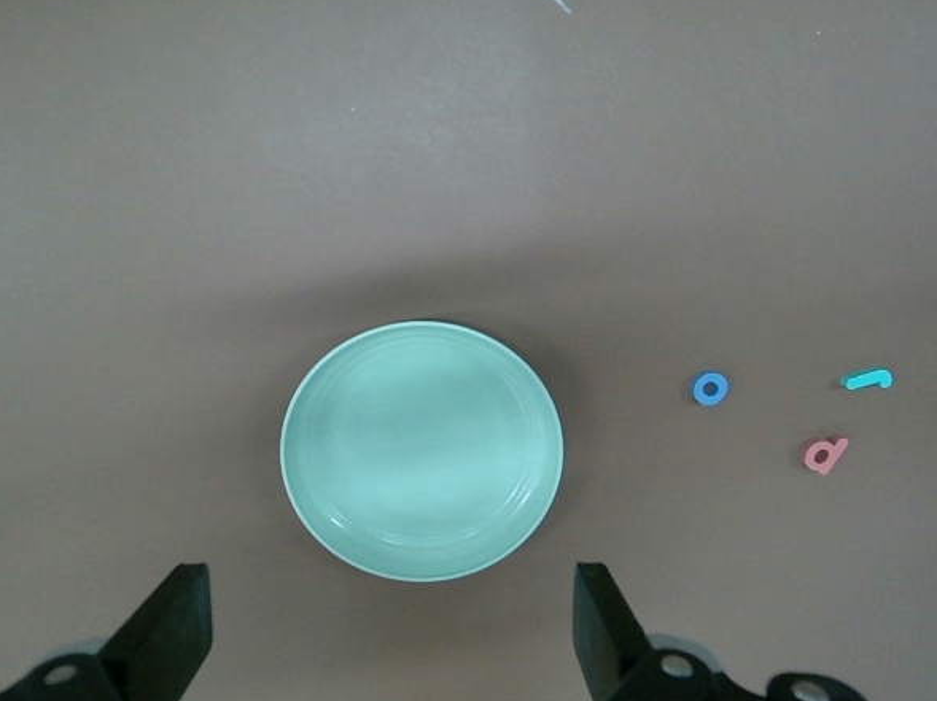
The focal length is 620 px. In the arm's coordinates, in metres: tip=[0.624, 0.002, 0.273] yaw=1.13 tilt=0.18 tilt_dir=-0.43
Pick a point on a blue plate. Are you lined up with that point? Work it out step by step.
Blue plate: at (422, 439)
Where the gripper would land: (415, 331)
Offset right in the picture ≈ 0.002 m
Offset up in the picture ≈ -0.084 m
Picture right, in the arm's axes = (cos(yaw), sin(yaw)) = (cos(1.13), sin(1.13)) = (0.427, 0.904)
Picture up, in the arm's axes = (-sin(yaw), cos(yaw)) = (-0.904, 0.427)
Move = offset right × picture right + offset up × picture up = 0.002 × (0.427, 0.904) + (-0.084) × (-0.904, 0.427) = (0.077, -0.034) m
Target = tip + move = (0.624, 0.002) + (0.077, -0.034) = (0.701, -0.032) m
Distance to move = √(0.077² + (-0.034)²) = 0.084 m
Lined up (within 0.02 m)? 0.084 ≥ 0.02, so no
